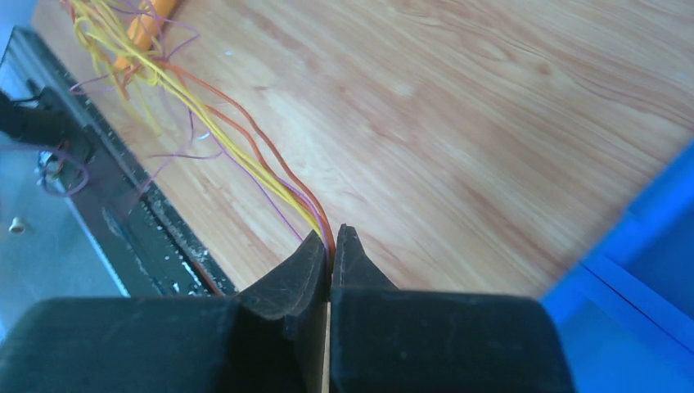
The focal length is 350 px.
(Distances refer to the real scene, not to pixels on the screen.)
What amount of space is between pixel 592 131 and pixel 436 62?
0.452ft

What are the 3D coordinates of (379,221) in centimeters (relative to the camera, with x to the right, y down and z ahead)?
(3.5, 2.6, 34.1)

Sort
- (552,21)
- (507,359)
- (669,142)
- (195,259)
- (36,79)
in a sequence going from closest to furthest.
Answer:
1. (507,359)
2. (669,142)
3. (552,21)
4. (195,259)
5. (36,79)

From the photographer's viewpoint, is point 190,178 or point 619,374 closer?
point 619,374

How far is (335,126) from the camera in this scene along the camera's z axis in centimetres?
36.5

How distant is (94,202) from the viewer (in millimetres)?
557

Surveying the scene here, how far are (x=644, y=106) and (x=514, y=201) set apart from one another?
11.0 centimetres

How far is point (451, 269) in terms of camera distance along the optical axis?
308 millimetres

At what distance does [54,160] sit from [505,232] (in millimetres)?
732

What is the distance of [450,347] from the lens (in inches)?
1.22

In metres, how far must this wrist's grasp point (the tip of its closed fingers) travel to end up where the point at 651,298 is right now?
0.164

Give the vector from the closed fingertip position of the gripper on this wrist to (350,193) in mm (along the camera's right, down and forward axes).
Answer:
(13, -19, 207)

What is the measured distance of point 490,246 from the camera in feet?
0.965

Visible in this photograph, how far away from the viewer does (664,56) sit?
0.806 feet

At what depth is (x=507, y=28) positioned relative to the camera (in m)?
0.292

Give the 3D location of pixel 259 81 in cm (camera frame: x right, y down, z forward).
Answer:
(-9.9, -13.4, 41.5)

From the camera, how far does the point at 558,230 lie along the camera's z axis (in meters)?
0.272

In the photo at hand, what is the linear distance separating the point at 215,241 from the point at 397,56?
304 millimetres

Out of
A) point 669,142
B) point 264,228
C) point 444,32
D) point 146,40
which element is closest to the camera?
point 669,142

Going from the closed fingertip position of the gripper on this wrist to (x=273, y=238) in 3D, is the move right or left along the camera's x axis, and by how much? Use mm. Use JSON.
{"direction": "left", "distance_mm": 73}

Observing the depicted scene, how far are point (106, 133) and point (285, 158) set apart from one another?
1.185 ft

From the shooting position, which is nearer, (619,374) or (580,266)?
(580,266)

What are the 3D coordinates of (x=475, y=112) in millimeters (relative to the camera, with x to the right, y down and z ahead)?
(114, -71, 303)

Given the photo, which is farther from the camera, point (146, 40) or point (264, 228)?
point (146, 40)

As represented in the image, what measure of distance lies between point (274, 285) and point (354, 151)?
0.916ft

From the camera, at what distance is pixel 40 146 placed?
22.64 inches

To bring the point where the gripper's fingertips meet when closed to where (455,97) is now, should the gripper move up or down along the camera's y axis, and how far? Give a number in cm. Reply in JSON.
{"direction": "up", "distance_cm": 10.4}
